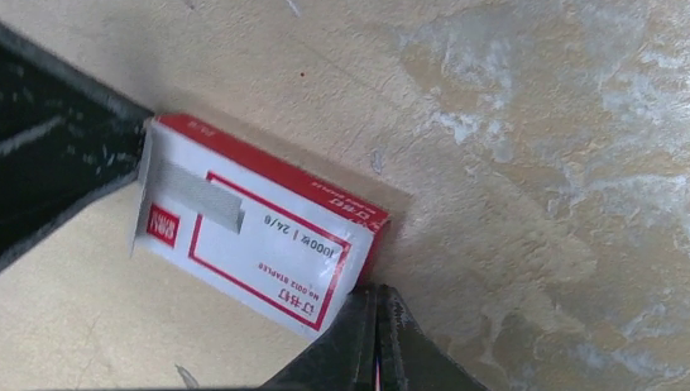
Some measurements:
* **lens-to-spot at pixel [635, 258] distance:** 12.0 centimeters
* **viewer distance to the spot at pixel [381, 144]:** 13.9 centimeters
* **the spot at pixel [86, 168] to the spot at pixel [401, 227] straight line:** 7.9 centimeters
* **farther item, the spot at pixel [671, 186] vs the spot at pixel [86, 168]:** the spot at pixel [86, 168]
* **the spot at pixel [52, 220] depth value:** 12.9 centimeters
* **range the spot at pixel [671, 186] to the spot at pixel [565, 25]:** 4.2 centimeters
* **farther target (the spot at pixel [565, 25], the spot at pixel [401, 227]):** the spot at pixel [401, 227]
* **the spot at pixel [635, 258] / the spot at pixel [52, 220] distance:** 13.3 centimeters
